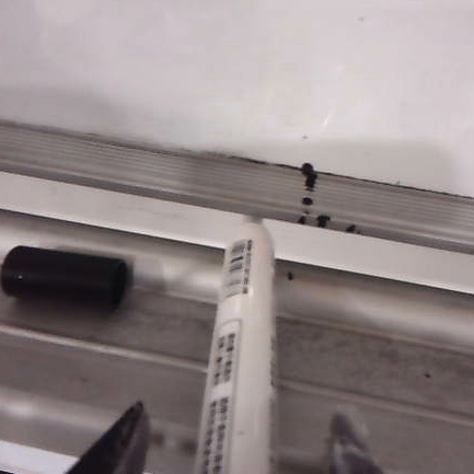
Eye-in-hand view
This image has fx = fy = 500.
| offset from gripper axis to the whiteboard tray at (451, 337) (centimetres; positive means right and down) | (5.8, 2.4) |
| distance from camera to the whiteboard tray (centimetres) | 14.9 |
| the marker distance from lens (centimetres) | 10.3 |
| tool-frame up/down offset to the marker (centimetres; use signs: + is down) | -0.2 |
